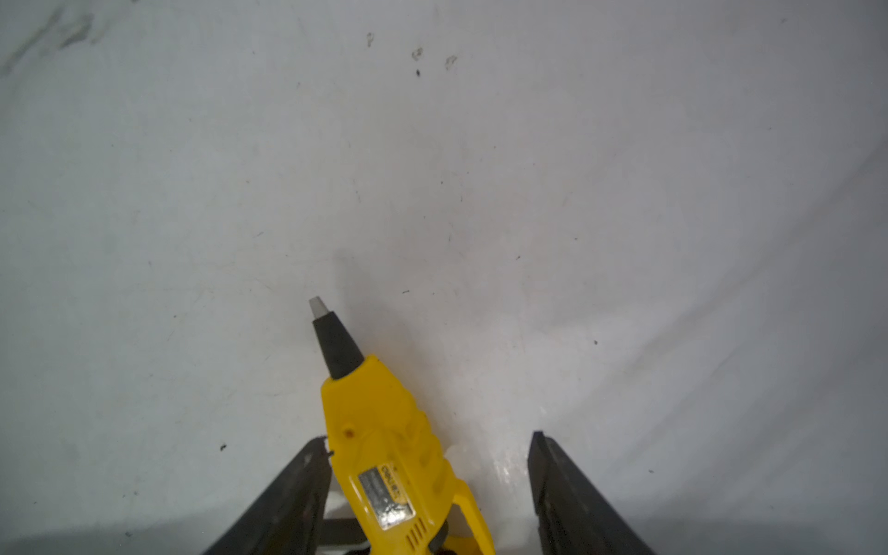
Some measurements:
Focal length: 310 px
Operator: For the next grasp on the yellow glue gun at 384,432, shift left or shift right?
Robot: left
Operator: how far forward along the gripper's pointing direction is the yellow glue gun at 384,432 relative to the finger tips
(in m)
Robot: 0.007 meters
